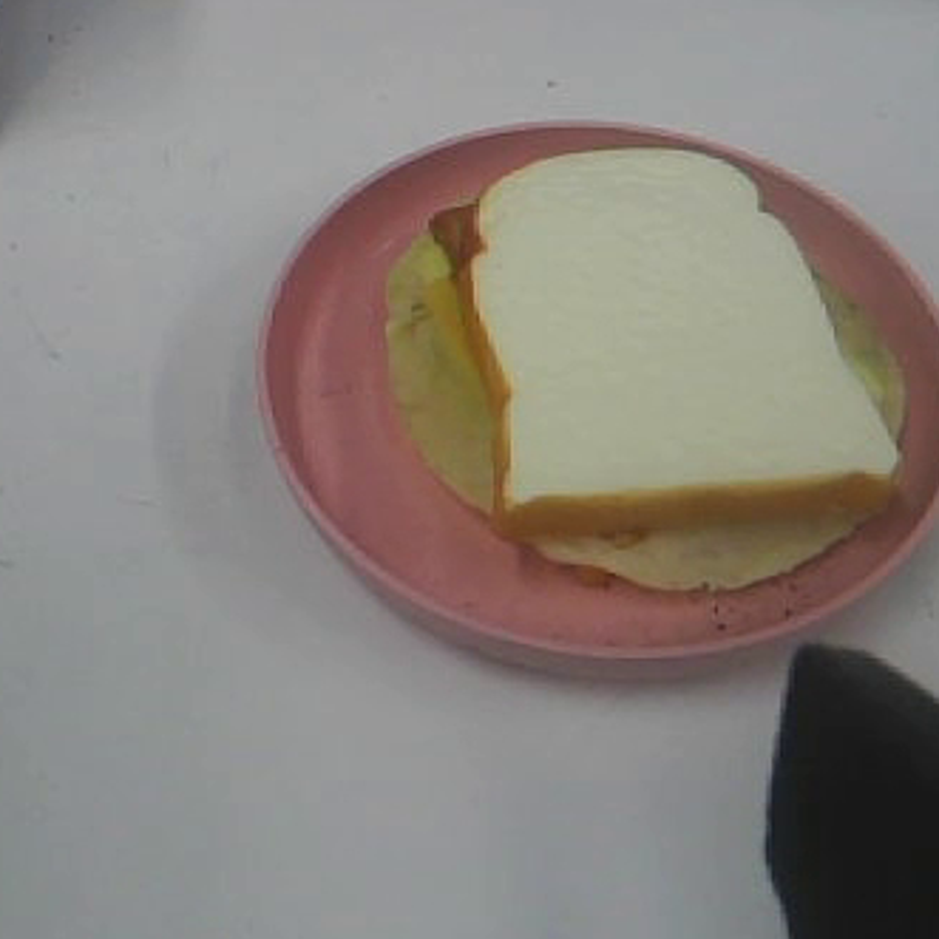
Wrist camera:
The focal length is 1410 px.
<question>How far does the pink plate at [341, 455] sit to either side of the jaws?</question>
<answer>left by 0.1 cm</answer>
<question>How deep is the pink plate at [341, 455] relative to the fingertips, in the gripper's pointing direction?
A: 50.8 cm
B: 17.4 cm
C: 86.7 cm
D: 29.7 cm</question>
<answer>D</answer>
